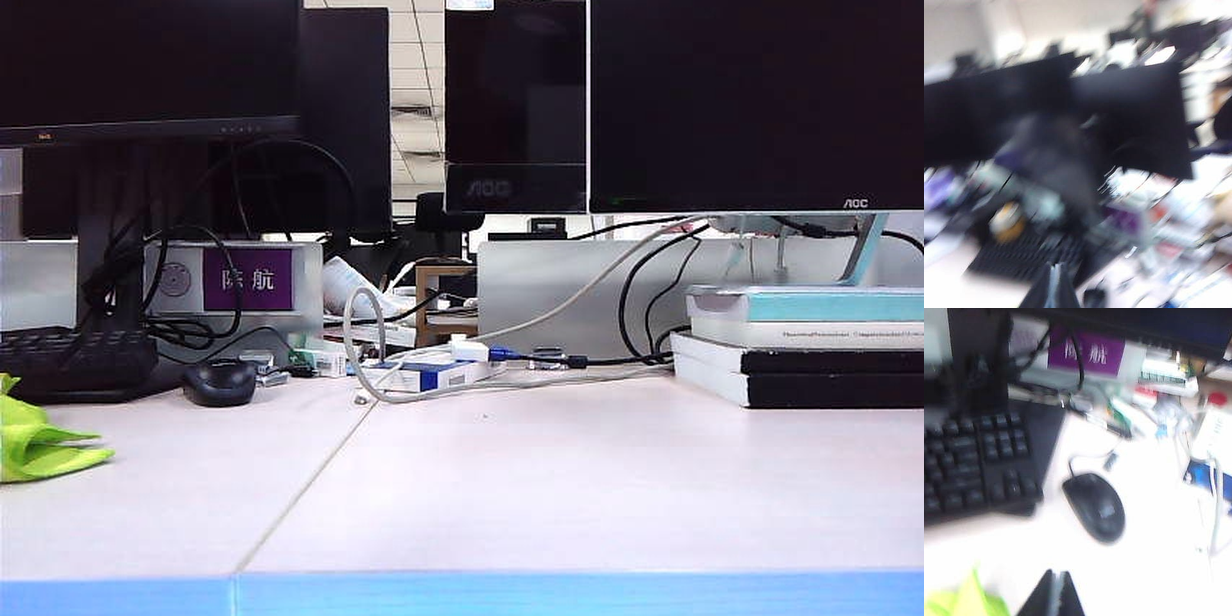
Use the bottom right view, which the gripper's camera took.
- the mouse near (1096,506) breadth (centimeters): 5.9
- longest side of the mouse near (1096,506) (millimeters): 101
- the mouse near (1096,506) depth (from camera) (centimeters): 48.2
